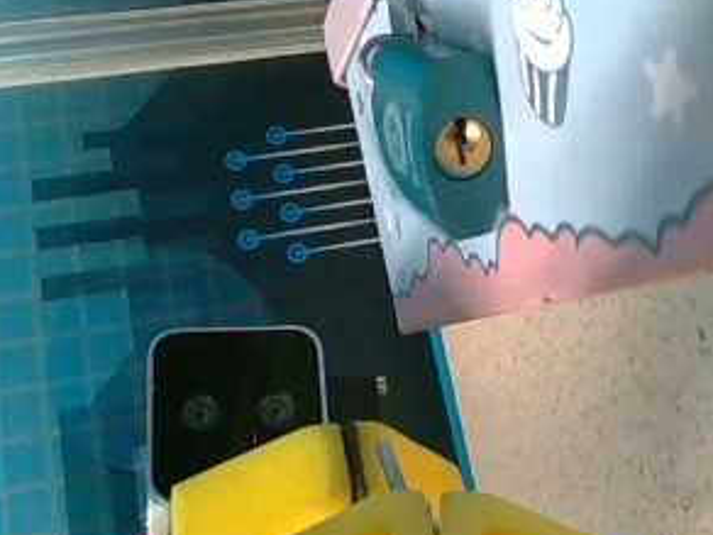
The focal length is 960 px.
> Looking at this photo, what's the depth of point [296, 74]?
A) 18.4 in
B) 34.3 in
B)
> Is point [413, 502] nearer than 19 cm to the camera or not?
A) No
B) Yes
B)
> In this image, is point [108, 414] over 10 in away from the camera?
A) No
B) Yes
B)
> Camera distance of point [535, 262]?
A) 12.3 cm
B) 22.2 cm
A)
